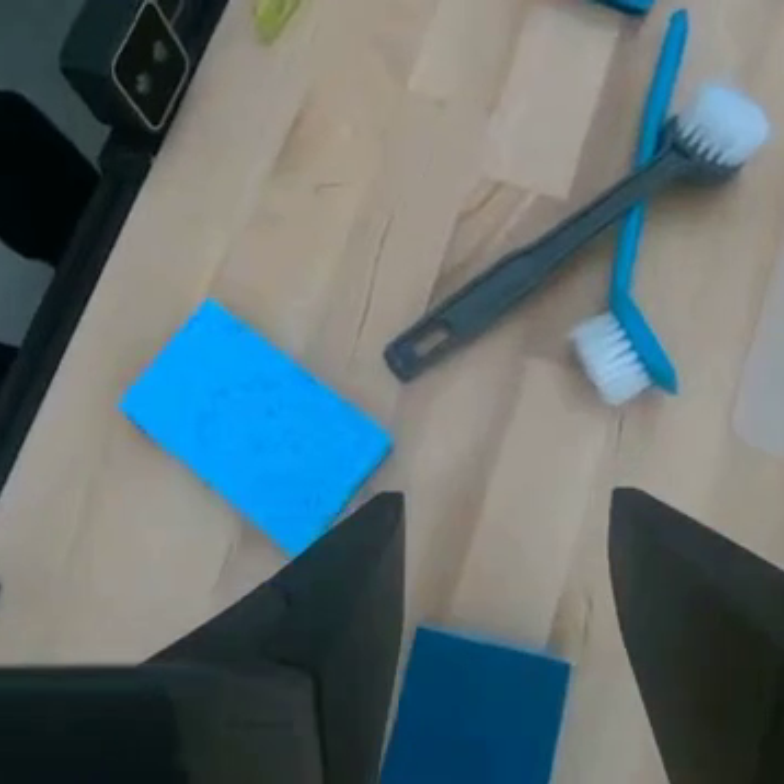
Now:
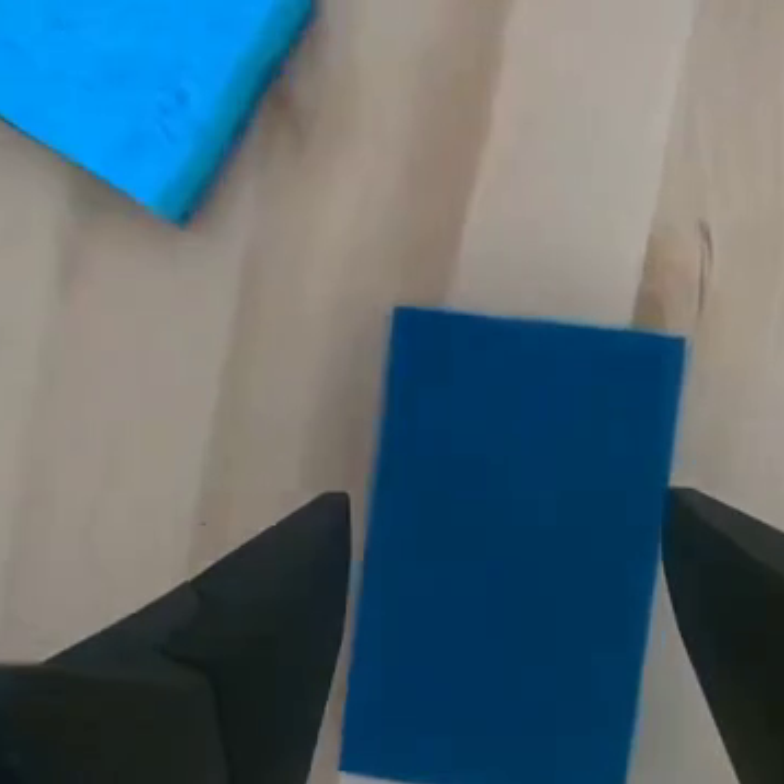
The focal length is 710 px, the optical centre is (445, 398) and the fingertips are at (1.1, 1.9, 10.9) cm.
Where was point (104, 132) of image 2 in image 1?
[270, 510]
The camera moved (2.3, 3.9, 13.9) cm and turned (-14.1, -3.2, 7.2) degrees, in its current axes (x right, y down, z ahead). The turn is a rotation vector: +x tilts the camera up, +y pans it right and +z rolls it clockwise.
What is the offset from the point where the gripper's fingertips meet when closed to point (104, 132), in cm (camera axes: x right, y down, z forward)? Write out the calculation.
Match in image 1: (270, 510)
Lens distortion: small
Without the rotation = (270, 510) rotated by (14.1, 3.2, -7.2) degrees = (318, 352)
Disparity in y = 352 − 132 = 220 px
Pixels from centre = 352 − 398 = -46 px
Depth = (focal length × move down − pixels from centre × move ahead) ÷ disparity = (710 × 3.9 − (-46) × 13.9) ÷ 220 = (2769 − (-639.4)) ÷ 220 = 3408.4 ÷ 220 = 15.5 cm
Right of the camera = (x − centre x) × depth ÷ focal length = (104 − 445) × 15.5 ÷ 710 = -7.4 cm
Down from the camera = (y − centre y) × depth ÷ focal length = (132 − 398) × 15.5 ÷ 710 = -5.8 cm
From the fingertips = (right, down, depth) − fingertips = (-7.4, -5.8, 15.5) − (1.1, 1.9, 10.9) = (-8.5, -7.7, 4.6) cm
Between the fingers? no
